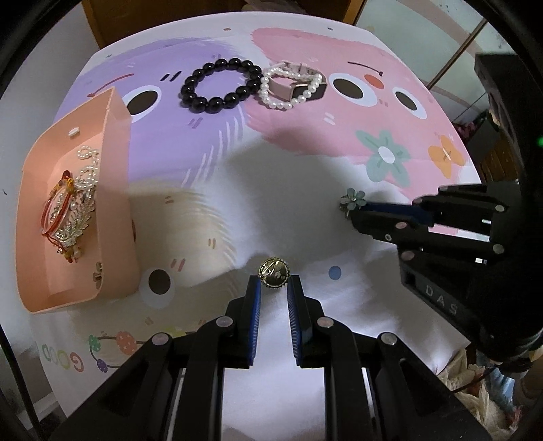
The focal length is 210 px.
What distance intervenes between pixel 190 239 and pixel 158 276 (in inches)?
1.41

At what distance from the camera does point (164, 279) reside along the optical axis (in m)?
0.130

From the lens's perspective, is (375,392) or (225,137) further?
(225,137)

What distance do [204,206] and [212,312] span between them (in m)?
0.075

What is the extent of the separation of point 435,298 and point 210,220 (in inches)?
5.54

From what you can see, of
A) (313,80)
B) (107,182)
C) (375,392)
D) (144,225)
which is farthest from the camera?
(313,80)

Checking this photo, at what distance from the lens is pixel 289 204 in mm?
153

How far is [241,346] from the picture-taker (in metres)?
0.072

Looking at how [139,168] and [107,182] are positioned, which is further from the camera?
[139,168]

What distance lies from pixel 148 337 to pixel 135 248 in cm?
6.7

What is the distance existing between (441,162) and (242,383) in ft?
1.058

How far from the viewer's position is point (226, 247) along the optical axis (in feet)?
0.461

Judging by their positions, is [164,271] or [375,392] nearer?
[375,392]

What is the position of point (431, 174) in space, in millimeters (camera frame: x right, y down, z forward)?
(190, -66, 185)

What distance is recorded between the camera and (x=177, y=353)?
66 mm

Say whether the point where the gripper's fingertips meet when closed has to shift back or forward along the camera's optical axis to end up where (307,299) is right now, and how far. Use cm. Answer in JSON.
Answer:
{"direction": "back", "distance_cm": 3.2}

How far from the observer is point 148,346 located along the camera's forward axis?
0.202 feet

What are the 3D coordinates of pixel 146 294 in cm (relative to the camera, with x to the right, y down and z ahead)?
(-8.8, 4.6, 12.5)

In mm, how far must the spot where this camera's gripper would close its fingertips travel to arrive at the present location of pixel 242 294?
20

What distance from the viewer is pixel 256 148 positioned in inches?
6.35

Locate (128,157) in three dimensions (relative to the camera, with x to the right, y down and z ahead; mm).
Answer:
(-126, -65, 147)

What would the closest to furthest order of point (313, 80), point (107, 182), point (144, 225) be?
point (107, 182), point (144, 225), point (313, 80)

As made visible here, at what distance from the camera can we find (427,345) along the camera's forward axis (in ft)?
0.449

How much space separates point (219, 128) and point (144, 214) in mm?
96

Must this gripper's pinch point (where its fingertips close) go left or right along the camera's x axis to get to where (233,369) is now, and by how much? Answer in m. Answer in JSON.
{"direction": "left", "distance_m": 0.025}

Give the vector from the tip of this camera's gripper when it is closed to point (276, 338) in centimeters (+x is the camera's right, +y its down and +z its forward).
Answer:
(0.5, 3.9, -0.1)

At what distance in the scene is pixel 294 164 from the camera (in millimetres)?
162
